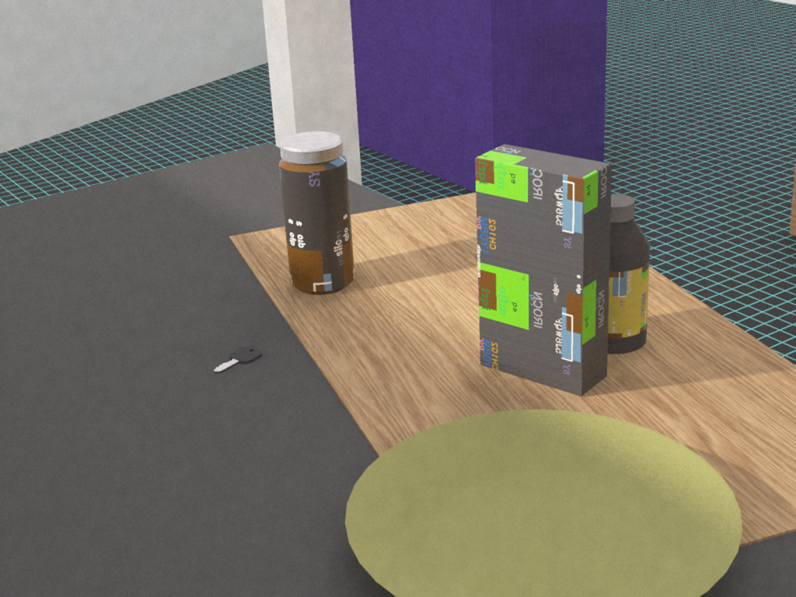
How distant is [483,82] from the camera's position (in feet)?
12.14

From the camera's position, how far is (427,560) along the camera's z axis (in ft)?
2.52

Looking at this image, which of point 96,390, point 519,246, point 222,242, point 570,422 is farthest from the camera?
point 222,242

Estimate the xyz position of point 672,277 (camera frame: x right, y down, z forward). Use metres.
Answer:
(0.716, -0.054, 3.236)

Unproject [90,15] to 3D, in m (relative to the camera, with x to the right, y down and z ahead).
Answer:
(-1.174, -1.082, 4.731)

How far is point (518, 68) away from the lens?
3703mm

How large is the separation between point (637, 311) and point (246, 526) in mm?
374

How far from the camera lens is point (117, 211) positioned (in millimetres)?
1392

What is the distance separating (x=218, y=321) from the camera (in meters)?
1.12

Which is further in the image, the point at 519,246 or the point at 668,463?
the point at 519,246

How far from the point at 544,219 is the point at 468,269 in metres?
0.28

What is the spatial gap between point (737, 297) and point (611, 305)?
7.274ft

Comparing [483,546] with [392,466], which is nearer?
[483,546]

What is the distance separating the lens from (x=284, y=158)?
1109 millimetres

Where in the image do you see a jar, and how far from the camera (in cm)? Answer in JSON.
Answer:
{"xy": [316, 212], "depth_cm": 111.3}

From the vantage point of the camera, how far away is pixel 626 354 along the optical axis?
1016 millimetres

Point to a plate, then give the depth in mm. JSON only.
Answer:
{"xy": [542, 511], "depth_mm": 813}

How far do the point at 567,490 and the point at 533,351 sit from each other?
161 millimetres

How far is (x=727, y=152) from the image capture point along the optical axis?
412.9cm
